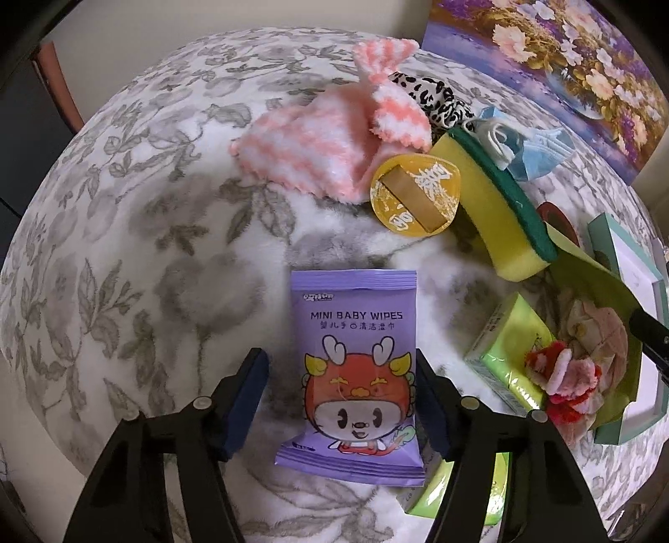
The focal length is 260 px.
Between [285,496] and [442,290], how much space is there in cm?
14.2

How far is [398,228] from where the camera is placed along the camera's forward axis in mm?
142

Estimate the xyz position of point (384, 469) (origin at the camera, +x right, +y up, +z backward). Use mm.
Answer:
(22, -78, -88)

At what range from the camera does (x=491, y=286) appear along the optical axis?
0.462 ft

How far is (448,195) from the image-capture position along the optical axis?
121 millimetres

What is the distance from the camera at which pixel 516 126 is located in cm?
10.3

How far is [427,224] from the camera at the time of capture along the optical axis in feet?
0.443

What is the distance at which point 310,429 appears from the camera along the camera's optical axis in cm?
9.6

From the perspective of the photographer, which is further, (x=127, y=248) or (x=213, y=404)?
(x=127, y=248)

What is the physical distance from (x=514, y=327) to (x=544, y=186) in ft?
0.615

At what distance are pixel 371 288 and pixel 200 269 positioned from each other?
0.314ft

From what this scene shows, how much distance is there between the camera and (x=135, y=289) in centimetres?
12.7

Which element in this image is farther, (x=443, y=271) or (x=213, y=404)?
(x=443, y=271)

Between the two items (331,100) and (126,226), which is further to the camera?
(126,226)

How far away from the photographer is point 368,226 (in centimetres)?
14.8

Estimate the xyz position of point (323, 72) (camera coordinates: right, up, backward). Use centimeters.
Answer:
(-1.1, 24.3, -21.6)

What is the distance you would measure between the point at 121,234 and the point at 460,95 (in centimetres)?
38.4
